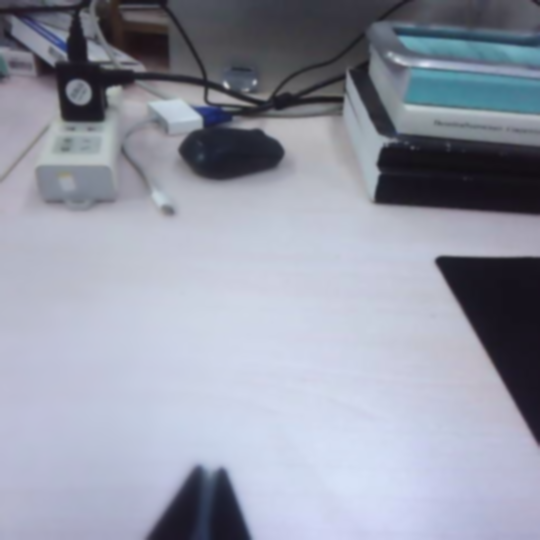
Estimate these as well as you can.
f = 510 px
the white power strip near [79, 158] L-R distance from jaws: 13 centimetres left
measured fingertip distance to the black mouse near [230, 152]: 37 centimetres
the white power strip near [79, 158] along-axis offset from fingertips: 31 centimetres
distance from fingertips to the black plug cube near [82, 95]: 41 centimetres
